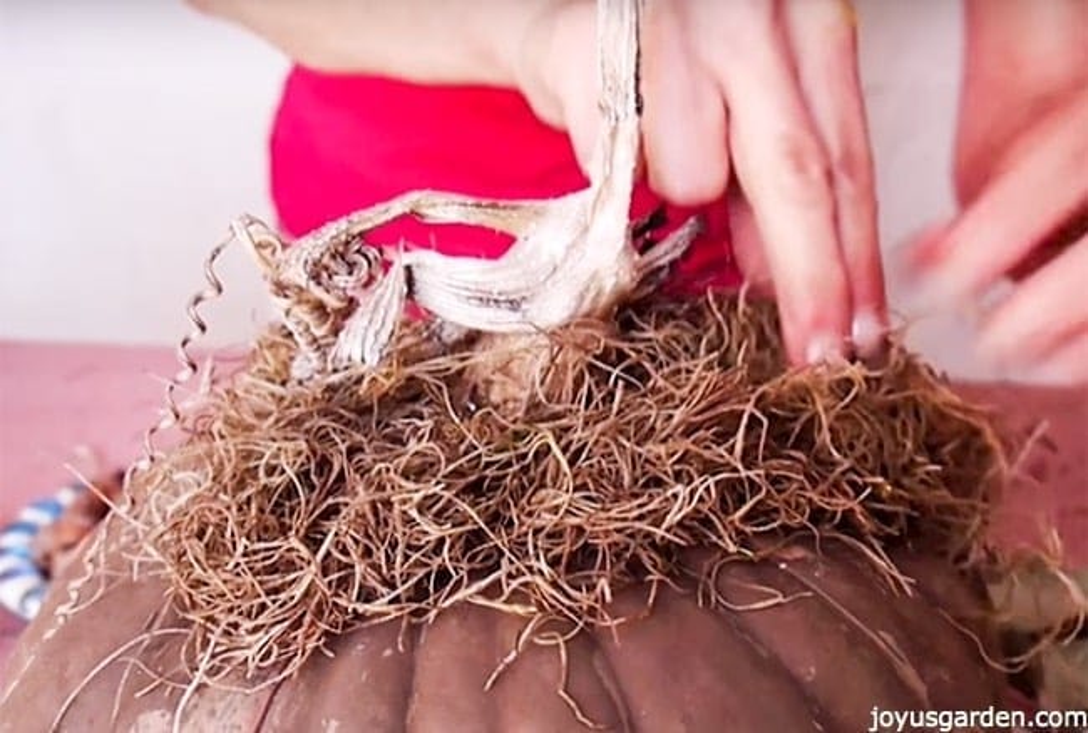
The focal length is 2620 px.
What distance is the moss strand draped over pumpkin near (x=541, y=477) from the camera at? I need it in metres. Estimated at 0.580 m.
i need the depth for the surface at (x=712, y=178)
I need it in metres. The surface at (x=712, y=178) sits about 0.622 m away.
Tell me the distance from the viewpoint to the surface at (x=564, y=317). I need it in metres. Its depth is about 0.601 m.
